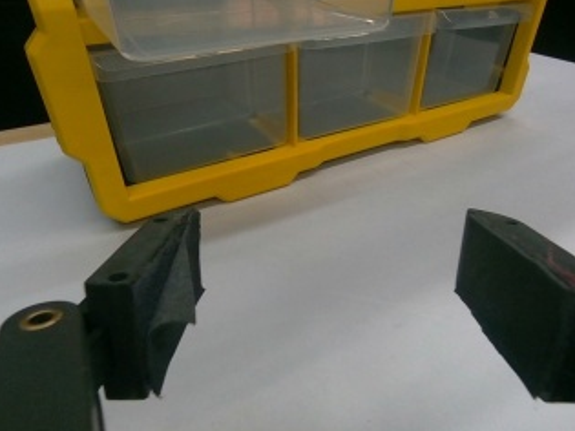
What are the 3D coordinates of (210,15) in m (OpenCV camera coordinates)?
(-0.027, -0.071, 0.140)

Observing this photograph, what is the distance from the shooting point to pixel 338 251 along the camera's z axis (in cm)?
23.2

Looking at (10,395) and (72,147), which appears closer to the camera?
(10,395)

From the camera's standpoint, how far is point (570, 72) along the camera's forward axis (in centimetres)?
54.5

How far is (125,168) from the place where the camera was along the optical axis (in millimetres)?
242

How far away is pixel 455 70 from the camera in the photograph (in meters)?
0.347

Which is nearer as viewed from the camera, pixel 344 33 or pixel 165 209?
pixel 344 33

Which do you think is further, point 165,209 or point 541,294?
point 165,209

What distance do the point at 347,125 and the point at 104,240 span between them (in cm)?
19.4

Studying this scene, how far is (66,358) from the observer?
0.057 m

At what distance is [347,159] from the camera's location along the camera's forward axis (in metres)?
0.329

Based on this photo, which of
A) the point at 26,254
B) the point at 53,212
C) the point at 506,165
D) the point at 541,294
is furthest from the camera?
the point at 506,165

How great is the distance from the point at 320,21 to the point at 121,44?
78 millimetres

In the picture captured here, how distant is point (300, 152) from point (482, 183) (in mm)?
140

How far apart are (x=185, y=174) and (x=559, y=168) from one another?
0.960 ft

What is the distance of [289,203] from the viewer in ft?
0.900

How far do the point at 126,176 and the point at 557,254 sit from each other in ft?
0.749

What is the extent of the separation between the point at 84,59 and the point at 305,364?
0.175 meters

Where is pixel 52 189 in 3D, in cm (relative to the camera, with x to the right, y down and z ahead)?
(-17.4, -2.0, 29.3)

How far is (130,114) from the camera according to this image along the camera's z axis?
22.6 cm

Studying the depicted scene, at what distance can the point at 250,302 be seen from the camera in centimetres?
20.0

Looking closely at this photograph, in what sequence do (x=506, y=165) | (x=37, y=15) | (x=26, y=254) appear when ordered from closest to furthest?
(x=37, y=15) → (x=26, y=254) → (x=506, y=165)

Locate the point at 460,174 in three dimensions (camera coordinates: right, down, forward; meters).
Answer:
(0.135, -0.032, 0.307)
